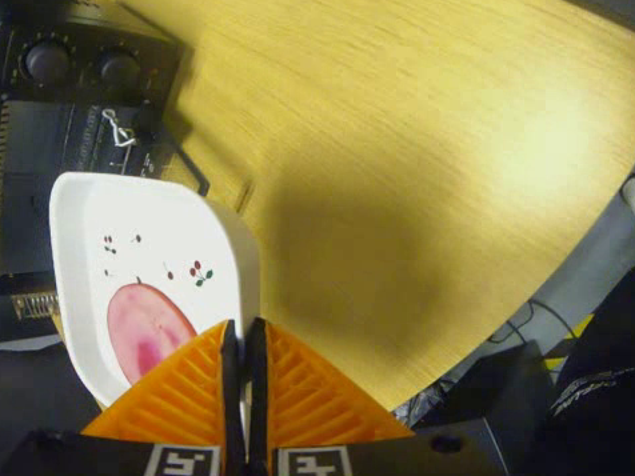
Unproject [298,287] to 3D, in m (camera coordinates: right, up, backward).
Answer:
(-0.014, -0.043, -0.325)

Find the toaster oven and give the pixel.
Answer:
(67, 124)

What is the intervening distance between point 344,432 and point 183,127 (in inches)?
15.23

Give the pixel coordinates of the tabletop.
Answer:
(408, 64)

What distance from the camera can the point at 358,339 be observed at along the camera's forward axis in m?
0.291

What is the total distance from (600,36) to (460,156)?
112 mm

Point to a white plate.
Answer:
(139, 250)

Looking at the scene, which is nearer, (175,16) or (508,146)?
(508,146)

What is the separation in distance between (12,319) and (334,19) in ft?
3.744

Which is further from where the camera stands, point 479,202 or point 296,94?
point 296,94

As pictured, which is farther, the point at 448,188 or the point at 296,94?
the point at 296,94

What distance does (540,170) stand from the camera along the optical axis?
0.198 meters

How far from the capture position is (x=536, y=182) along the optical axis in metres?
0.201

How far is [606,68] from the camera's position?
162mm

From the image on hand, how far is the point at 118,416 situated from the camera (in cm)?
9.0

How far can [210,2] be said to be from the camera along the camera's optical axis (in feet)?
1.158

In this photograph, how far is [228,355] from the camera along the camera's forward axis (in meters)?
0.125

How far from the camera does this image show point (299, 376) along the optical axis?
118 millimetres

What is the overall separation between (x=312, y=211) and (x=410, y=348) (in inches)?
5.14

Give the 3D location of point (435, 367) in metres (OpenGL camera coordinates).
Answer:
(0.075, -0.096, -0.252)
